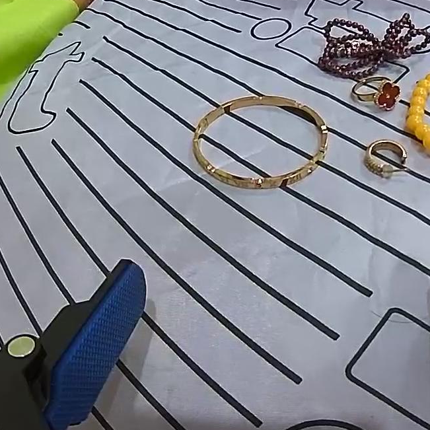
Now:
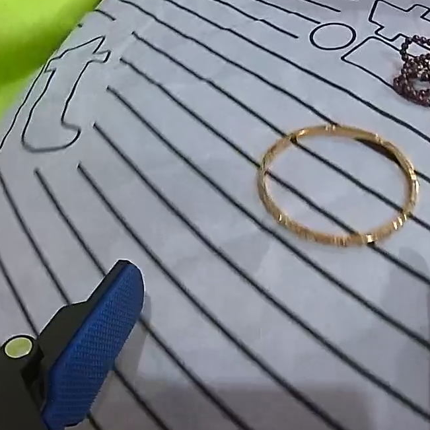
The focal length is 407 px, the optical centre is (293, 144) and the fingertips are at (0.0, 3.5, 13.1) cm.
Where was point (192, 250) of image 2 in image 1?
[136, 196]
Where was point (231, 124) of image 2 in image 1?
[176, 101]
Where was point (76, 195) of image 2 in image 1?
[50, 163]
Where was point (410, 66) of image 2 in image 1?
[333, 46]
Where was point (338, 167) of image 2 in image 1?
[262, 128]
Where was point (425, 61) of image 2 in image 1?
[347, 41]
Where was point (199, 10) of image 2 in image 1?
[159, 15]
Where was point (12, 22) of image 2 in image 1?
[1, 32]
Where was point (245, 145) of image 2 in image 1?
[186, 116]
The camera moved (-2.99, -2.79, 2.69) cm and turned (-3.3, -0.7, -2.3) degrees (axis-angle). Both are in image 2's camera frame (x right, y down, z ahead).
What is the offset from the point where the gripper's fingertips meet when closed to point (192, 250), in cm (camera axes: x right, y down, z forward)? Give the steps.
In image 1: (136, 196)
Lens distortion: noticeable, but triangulation still works here
With the camera's turn undone = (136, 196) rotated by (3.3, 0.7, 2.3) degrees = (141, 166)
Parallax in y = 166 - 250 = -84 px
Pixels from centre = 166 - 144 = 22 px
Depth = (focal length · move down - pixels from centre · move ahead) / parallax = (407 · (-2.79) - 22 · 2.69) / (-84) = (-1135.53 - 59.18) / (-84) = -1194.71 / (-84) = 14.2 cm
Right of the camera ≈ -3.7 cm
Down from the camera ≈ 3.9 cm
Offset = (right, down, depth) - fingertips = (-3.7, 3.9, 14.2) - (0.0, 3.5, 13.1) = (-3.7, 0.4, 1.1) cm
Between the fingers? maybe
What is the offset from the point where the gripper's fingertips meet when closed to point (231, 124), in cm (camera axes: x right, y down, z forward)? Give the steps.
In image 1: (176, 101)
Lens distortion: small
With the camera's turn undone = (176, 101) rotated by (3.3, 0.7, 2.3) degrees = (183, 73)
Parallax in y = 73 - 124 = -51 px
Pixels from centre = 73 - 144 = -71 px
Depth = (focal length · move down - pixels from centre · move ahead) / parallax = (407 · (-2.79) - (-71) · 2.69) / (-51) = (-1135.53 - (-190.99)) / (-51) = -944.54 / (-51) = 18.5 cm
Right of the camera = (x - centre x) · depth / focal length = (231 - 293) · 18.5 / 407 = -2.8 cm
Down from the camera = (y - centre y) · depth / focal length = (124 - 144) · 18.5 / 407 = -0.9 cm
Offset = (right, down, depth) - fingertips = (-2.8, -0.9, 18.5) - (0.0, 3.5, 13.1) = (-2.8, -4.4, 5.4) cm
Between the fingers? no
